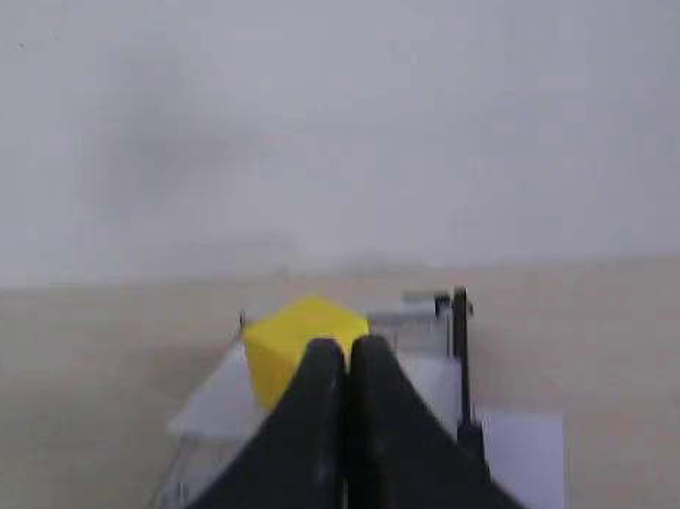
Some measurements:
Measured from the camera, the farther of pixel (182, 329) and pixel (554, 444) is pixel (182, 329).
Of pixel (182, 303) and pixel (265, 397), the camera is closer to pixel (265, 397).
The camera sees pixel (619, 231) at a depth of 69 cm.
